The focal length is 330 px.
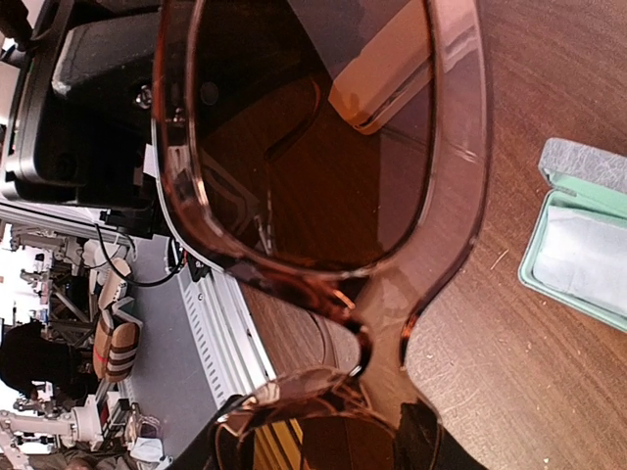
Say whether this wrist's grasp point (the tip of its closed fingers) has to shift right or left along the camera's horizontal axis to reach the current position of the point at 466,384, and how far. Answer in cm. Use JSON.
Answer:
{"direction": "right", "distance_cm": 10.5}

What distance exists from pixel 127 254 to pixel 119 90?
29.66 inches

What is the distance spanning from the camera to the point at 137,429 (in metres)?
0.476

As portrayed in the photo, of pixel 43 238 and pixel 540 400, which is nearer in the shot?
pixel 540 400

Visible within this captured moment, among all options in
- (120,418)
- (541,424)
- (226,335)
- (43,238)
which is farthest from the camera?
(43,238)

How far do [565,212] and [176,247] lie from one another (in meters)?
0.548

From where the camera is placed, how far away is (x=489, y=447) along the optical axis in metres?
0.180

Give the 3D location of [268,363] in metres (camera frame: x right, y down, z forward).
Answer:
(-0.054, 0.142, 0.340)

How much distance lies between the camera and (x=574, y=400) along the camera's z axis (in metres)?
0.152

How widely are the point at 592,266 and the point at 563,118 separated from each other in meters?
0.110

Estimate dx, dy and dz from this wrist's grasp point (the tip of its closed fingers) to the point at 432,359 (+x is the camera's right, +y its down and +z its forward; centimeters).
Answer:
(8.4, 4.1, 13.6)

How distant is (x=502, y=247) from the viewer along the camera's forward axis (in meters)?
0.211

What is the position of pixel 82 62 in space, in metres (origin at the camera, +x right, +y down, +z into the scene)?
(-0.059, -0.043, 0.061)

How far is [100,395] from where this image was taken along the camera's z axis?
71.8cm

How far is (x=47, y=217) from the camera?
21.33 inches

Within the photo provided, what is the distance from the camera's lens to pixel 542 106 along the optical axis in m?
0.202

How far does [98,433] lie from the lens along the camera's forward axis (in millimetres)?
685

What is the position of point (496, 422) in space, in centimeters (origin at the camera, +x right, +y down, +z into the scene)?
(12.4, 13.3, 18.3)

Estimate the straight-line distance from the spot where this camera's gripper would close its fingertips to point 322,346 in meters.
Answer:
0.212

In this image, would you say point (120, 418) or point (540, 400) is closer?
point (540, 400)

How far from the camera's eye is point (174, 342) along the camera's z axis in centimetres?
48.4

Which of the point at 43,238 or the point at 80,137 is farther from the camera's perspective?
the point at 43,238

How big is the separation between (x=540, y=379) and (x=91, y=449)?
3.671 feet

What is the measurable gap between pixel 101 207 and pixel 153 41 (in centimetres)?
5.9

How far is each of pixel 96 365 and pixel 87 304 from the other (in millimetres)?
3170

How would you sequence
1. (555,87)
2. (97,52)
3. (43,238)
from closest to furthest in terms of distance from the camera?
(97,52)
(555,87)
(43,238)

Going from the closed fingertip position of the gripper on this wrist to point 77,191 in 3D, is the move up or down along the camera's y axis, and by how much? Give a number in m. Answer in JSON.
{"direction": "up", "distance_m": 0.067}
